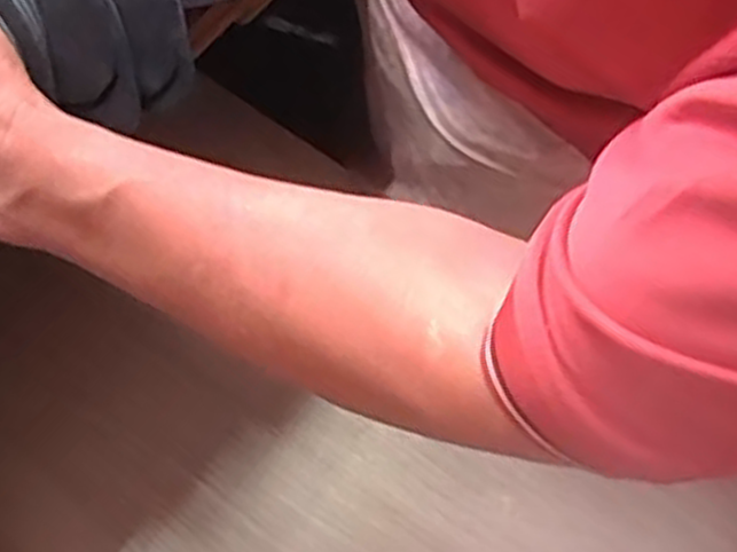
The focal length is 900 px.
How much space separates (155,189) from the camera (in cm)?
32.9

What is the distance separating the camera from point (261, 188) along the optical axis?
33.3 centimetres

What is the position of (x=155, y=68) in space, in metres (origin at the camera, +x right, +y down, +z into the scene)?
(-0.098, -0.095, 0.395)

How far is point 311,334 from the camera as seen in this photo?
1.048ft

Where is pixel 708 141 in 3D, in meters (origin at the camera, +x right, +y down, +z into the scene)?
(0.078, -0.033, 0.225)

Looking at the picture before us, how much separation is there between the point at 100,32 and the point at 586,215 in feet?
0.80

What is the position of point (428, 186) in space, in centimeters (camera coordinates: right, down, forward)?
(3.1, -5.3, 52.4)

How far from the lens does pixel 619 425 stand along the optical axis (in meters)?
0.27

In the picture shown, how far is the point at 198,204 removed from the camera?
1.081 feet

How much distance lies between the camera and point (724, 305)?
0.23 metres

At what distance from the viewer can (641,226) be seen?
24.3cm

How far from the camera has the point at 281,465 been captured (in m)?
0.57

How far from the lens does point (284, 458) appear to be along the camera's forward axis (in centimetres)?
57.1

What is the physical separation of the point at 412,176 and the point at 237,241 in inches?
9.34
